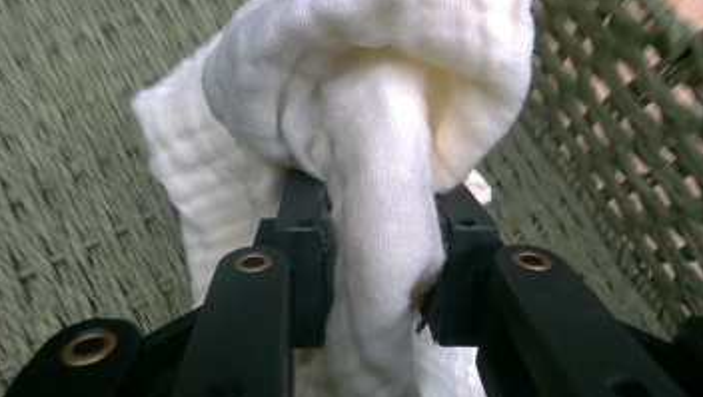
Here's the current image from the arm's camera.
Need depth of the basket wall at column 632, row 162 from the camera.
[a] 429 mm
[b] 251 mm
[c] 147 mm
c
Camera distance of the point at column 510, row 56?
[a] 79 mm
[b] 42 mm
a
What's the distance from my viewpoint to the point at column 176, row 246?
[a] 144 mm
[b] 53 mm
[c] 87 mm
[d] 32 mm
a
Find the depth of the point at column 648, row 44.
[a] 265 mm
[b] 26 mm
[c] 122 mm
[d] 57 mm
c
